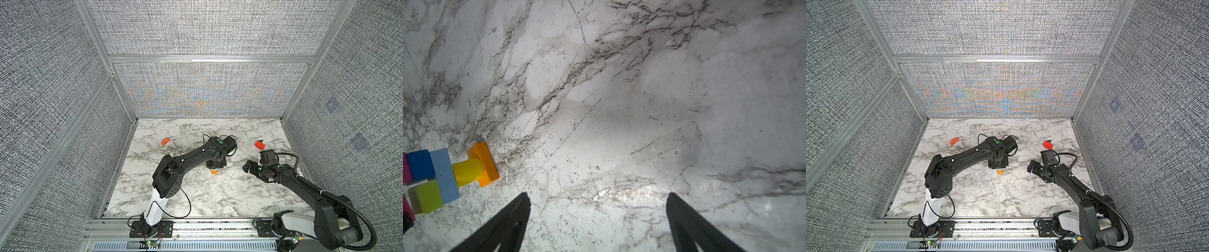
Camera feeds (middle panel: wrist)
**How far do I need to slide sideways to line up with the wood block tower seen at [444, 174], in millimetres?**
It's 182 mm left.

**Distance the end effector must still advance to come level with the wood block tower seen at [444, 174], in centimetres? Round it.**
Something like 6 cm.

